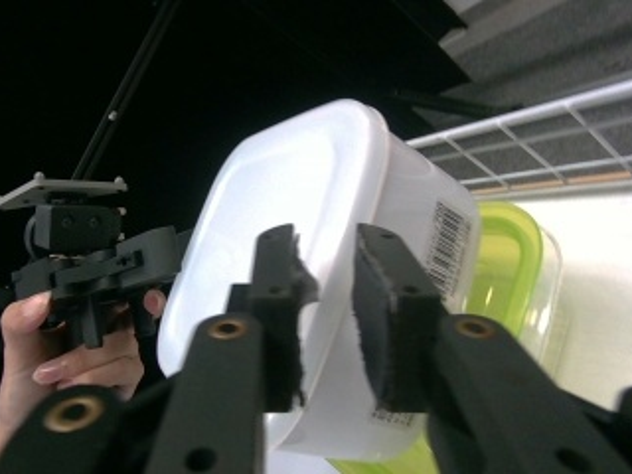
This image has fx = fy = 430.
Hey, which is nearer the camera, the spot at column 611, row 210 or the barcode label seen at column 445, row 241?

The barcode label seen at column 445, row 241

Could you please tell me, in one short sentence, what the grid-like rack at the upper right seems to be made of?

It seems to be made of white-coated metal wire.

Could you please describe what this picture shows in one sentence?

A black gripper is at a tilted white lidded container with a barcode on its side, with a bright green container behind it, a white wire rack nearby, and a hand holding a black device on the left.

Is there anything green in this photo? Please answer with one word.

Yes

